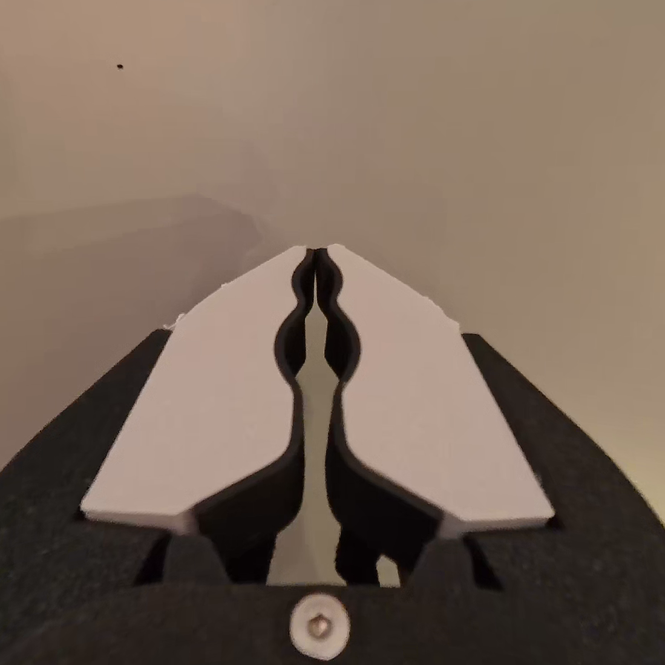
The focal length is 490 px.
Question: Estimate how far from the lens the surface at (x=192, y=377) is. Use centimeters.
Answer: The surface at (x=192, y=377) sits about 8.4 centimeters away.

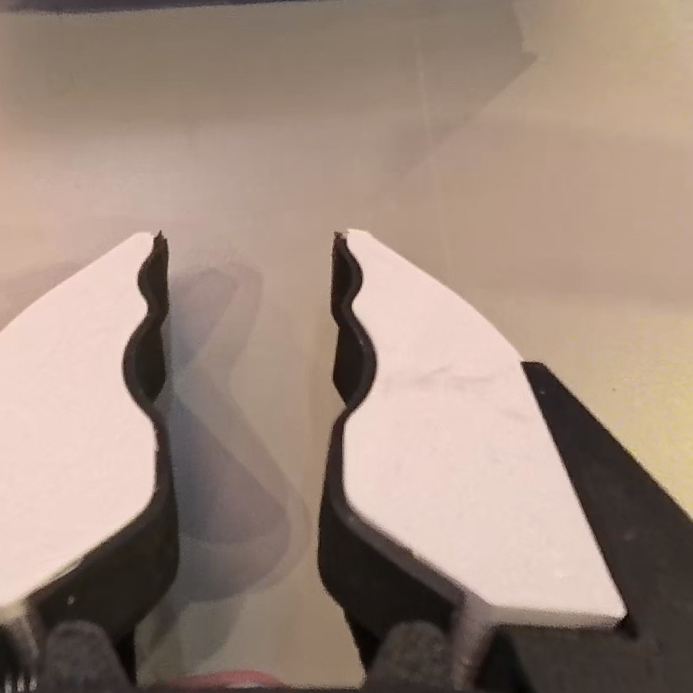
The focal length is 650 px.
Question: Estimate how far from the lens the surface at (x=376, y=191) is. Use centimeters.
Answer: The surface at (x=376, y=191) sits about 17.3 centimeters away.

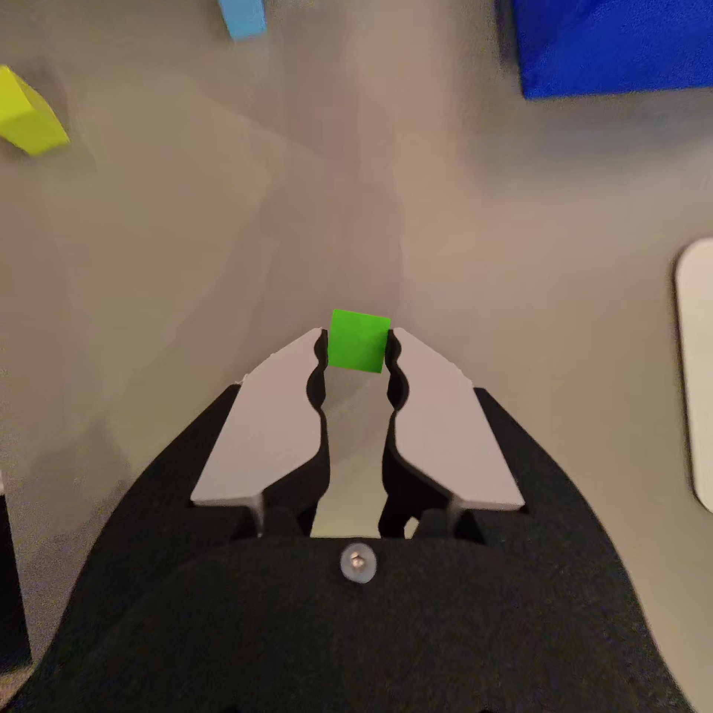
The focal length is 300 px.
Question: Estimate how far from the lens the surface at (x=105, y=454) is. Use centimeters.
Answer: The surface at (x=105, y=454) sits about 19.8 centimeters away.

